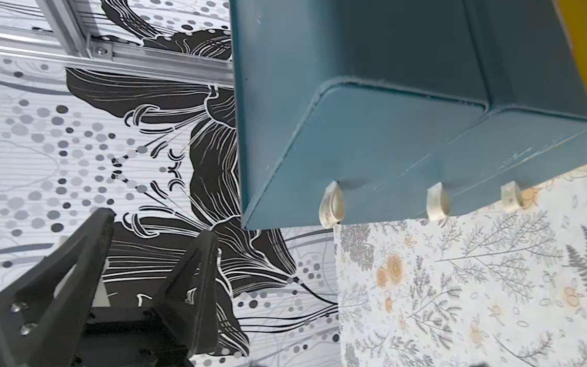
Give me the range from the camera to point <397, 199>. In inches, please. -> 9.3 inches.
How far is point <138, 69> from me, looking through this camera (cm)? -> 68.5 centimeters.
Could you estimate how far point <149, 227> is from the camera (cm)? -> 66.8 centimeters.
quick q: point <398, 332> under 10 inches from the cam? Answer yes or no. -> No.
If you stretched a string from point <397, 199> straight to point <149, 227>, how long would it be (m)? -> 0.539 meters.
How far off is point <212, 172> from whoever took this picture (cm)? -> 70.9 centimeters.
